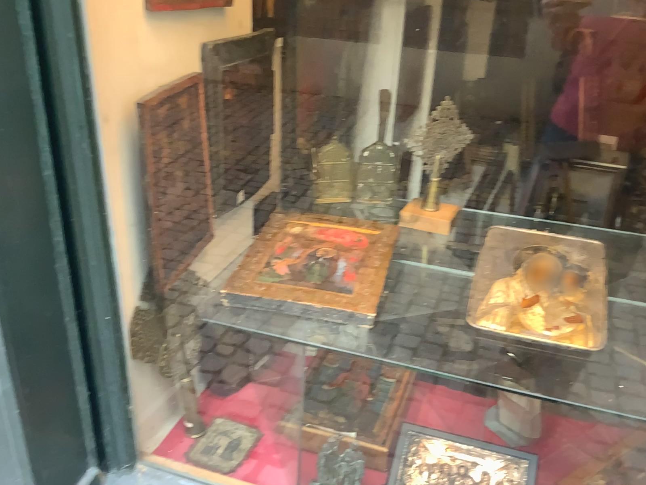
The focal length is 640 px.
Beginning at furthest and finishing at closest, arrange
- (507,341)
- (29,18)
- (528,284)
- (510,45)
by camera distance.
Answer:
(507,341) → (528,284) → (29,18) → (510,45)

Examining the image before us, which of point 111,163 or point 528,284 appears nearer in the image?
point 528,284

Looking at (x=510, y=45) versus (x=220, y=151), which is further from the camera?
(x=220, y=151)

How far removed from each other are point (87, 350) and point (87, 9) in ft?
1.87

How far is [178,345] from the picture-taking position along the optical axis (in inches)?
54.6

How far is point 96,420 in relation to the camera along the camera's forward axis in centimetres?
120

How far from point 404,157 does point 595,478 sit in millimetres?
798

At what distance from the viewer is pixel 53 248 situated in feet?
3.33

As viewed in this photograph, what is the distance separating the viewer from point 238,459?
134 cm

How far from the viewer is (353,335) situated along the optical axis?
1057 mm

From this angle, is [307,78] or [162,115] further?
[162,115]

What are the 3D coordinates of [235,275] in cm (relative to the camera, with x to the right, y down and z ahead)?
(-16, 6, 113)

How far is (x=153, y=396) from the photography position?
1.41 meters

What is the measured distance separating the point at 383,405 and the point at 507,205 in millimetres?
397

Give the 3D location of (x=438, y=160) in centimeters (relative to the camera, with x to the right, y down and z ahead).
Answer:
(15, -11, 85)

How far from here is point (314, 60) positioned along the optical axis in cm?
84

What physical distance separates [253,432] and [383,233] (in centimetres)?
68

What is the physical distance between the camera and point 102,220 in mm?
1080

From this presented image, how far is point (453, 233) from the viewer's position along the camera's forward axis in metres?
0.89

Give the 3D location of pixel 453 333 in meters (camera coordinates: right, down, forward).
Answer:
(0.21, 0.15, 1.05)

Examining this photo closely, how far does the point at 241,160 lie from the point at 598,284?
1.70 feet

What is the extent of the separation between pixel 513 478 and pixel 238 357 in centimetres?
61

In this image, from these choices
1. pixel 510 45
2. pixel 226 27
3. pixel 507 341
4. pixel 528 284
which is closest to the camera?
pixel 510 45
